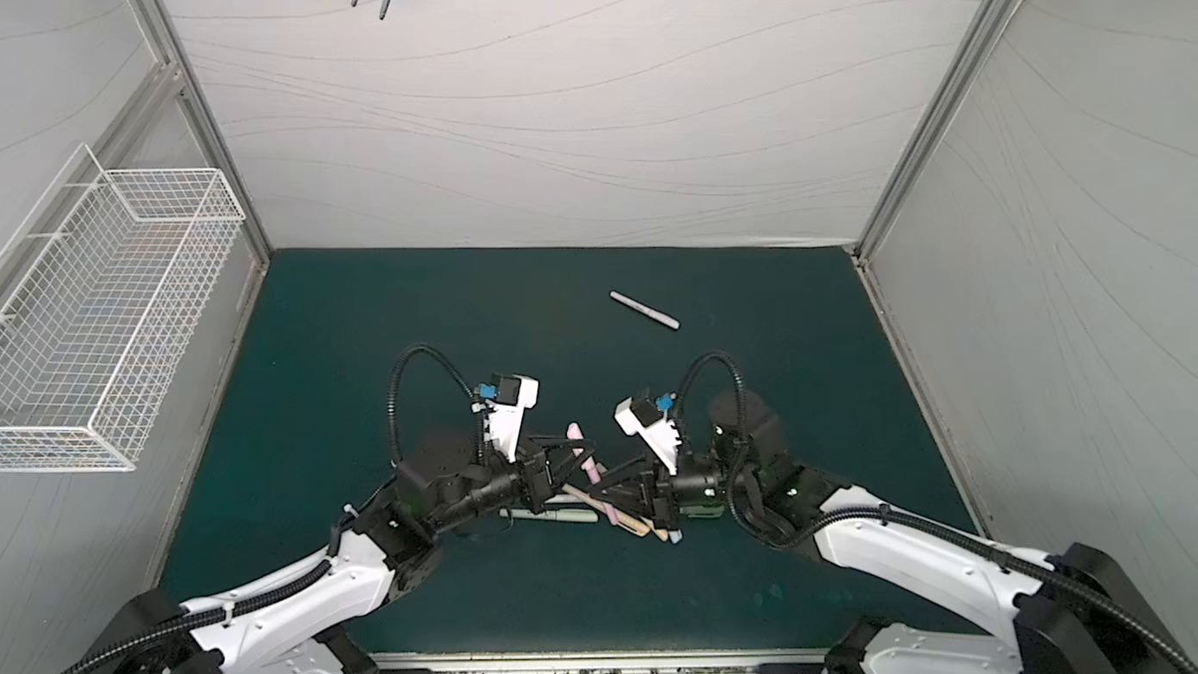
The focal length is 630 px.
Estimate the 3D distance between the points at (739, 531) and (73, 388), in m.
0.709
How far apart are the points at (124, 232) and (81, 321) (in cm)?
14.0
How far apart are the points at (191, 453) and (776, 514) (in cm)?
88.5
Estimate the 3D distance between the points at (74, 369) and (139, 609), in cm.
35.6
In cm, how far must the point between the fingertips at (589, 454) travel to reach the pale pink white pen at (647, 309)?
45.8
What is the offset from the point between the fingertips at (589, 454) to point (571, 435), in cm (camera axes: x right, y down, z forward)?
-2.1, -2.4, -1.0
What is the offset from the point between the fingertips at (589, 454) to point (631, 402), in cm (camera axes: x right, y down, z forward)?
4.6, -6.5, -2.9
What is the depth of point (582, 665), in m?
0.790
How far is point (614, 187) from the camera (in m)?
1.187
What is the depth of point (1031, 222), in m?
0.869
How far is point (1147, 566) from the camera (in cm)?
48.8
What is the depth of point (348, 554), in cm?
57.3
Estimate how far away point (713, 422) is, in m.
0.656
